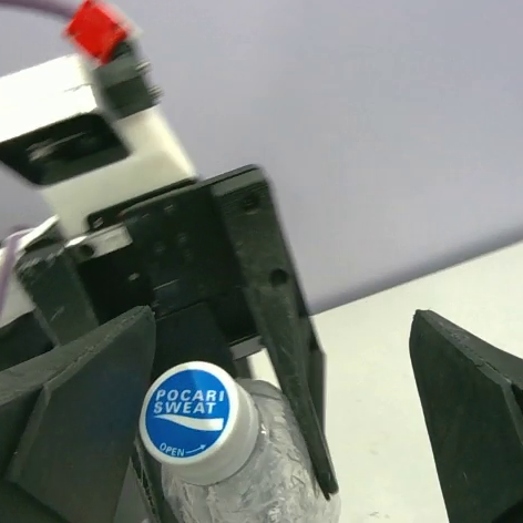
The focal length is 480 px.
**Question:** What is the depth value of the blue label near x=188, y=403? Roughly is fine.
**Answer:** about 13 centimetres

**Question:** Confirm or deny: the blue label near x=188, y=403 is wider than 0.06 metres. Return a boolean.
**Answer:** false

